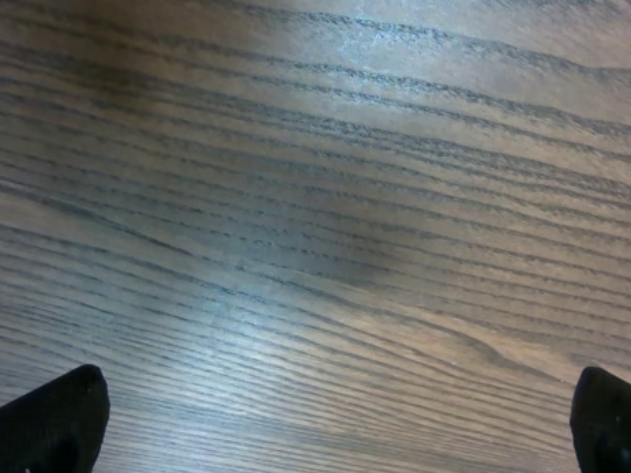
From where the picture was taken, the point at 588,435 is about 8 cm away.
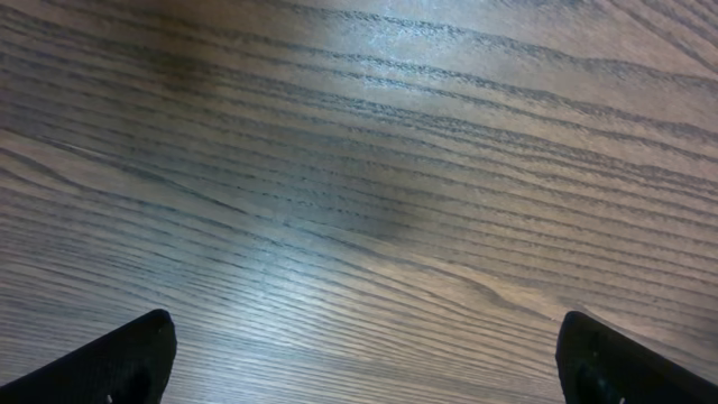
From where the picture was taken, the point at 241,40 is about 12 cm away.
